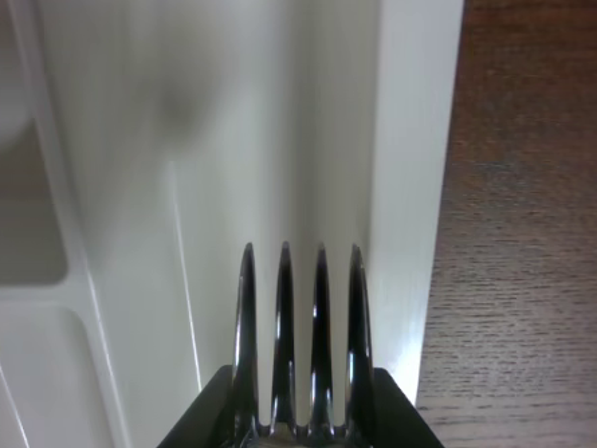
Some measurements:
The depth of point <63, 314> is 17.3 centimetres.
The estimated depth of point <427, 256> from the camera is 11.2 centimetres.
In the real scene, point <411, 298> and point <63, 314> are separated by 13.8 centimetres, point to point.
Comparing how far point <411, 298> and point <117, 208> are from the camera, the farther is point <117, 208>.
